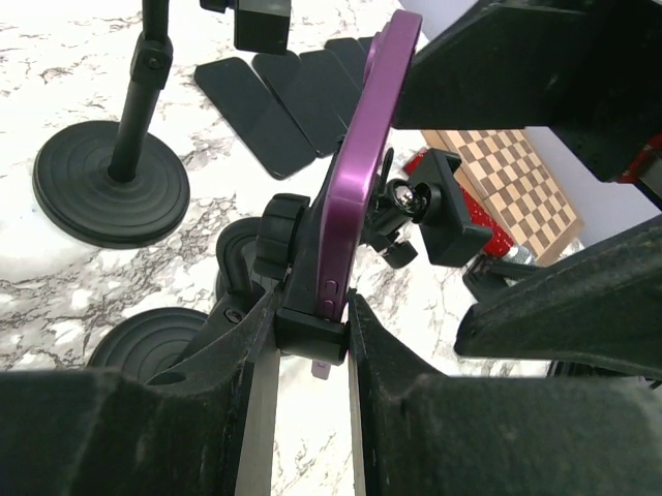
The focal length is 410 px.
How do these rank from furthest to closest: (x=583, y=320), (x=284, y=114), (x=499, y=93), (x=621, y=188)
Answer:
(x=621, y=188)
(x=284, y=114)
(x=499, y=93)
(x=583, y=320)

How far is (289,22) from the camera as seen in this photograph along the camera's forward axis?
180 millimetres

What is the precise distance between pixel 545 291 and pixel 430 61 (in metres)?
0.090

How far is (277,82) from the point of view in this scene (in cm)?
48.1

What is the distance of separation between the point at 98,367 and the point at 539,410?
0.295 m

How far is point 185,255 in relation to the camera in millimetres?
339

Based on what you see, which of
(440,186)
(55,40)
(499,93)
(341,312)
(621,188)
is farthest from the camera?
(621,188)

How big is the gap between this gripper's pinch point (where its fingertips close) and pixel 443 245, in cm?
11.6

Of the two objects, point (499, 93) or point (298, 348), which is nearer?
point (298, 348)

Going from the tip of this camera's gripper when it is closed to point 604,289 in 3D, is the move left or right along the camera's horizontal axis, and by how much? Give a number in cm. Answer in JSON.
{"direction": "right", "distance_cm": 5.3}

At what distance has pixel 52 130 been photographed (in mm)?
320

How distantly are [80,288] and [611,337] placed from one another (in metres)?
0.314

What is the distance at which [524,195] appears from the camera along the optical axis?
68.1 cm

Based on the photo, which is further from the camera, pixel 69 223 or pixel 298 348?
pixel 69 223

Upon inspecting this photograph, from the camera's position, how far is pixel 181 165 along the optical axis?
35.6 centimetres

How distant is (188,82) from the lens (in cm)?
41.6

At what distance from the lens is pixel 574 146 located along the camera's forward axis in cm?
15.0

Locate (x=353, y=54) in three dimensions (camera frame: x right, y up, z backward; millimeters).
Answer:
(29, 296, -599)

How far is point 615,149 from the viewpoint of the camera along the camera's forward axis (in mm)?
134

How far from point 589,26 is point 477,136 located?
57.4 centimetres

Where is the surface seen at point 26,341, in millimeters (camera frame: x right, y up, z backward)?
(-198, -57, -257)

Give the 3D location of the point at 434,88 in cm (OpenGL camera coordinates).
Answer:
(3.5, 5.6, -13.8)

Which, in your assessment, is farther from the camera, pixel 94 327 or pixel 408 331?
pixel 408 331

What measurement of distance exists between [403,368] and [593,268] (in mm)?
39

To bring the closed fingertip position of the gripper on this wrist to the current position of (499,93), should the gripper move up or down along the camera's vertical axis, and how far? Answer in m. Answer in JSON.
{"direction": "up", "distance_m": 0.076}

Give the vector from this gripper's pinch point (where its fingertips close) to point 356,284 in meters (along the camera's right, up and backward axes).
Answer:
(0.030, -0.015, -0.281)
